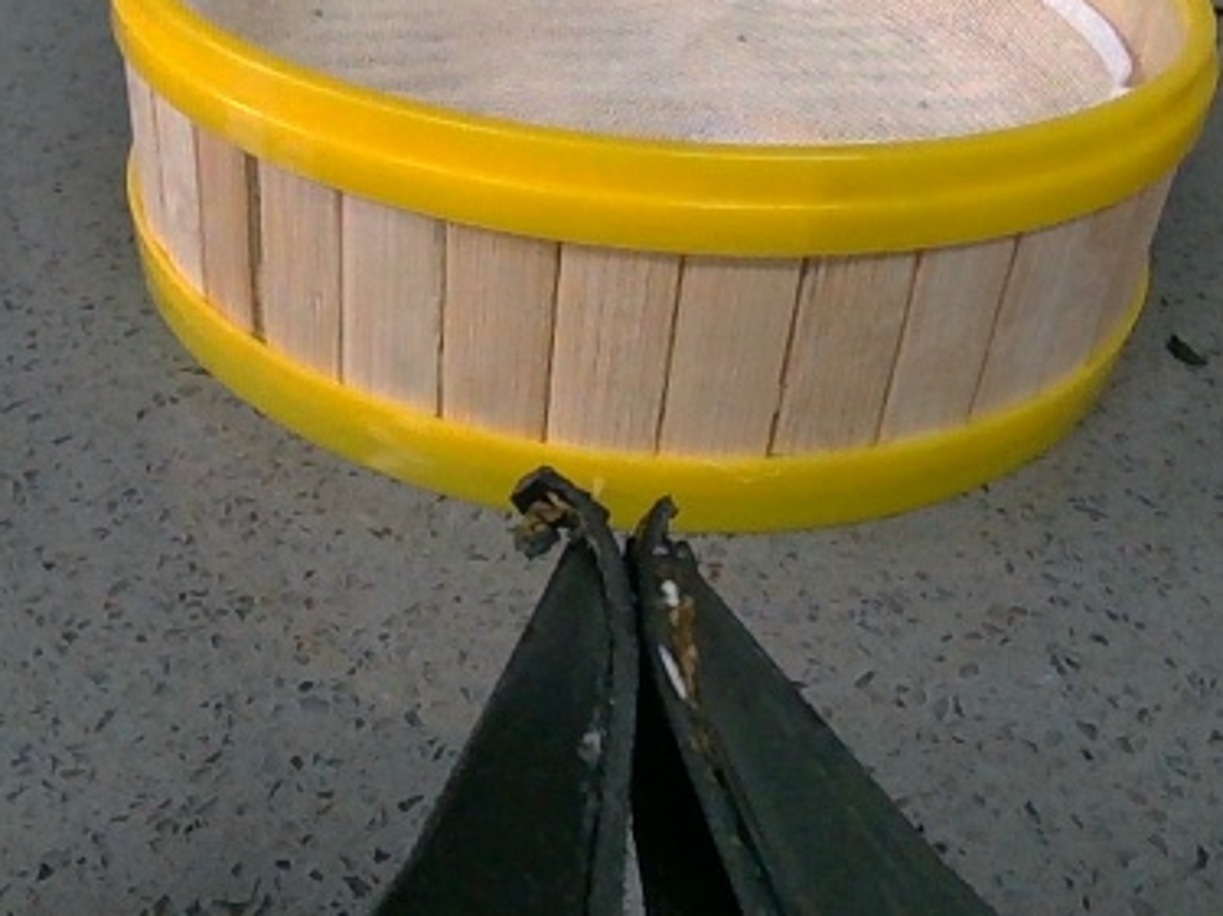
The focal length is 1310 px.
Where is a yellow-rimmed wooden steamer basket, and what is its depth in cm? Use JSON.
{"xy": [777, 334], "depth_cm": 19.1}
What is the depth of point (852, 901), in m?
0.064
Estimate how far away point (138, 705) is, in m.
0.175
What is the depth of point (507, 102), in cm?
28.1
